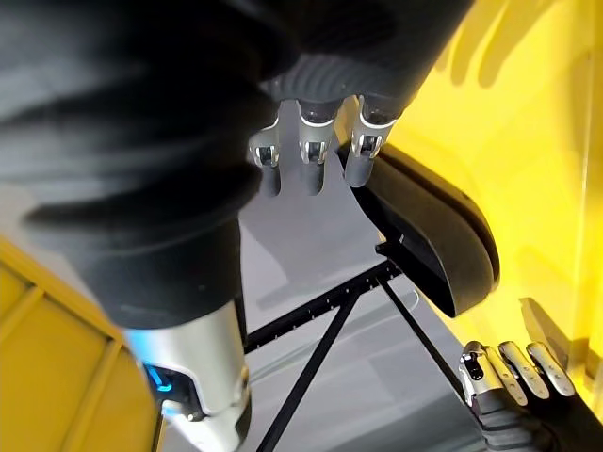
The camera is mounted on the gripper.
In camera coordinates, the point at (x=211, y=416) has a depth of 71 mm.
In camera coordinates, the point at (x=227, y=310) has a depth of 70 mm.
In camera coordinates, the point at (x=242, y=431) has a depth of 95 mm.
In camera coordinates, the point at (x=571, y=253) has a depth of 223 mm.
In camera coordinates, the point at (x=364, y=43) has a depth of 69 mm.
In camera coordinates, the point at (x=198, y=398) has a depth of 69 mm.
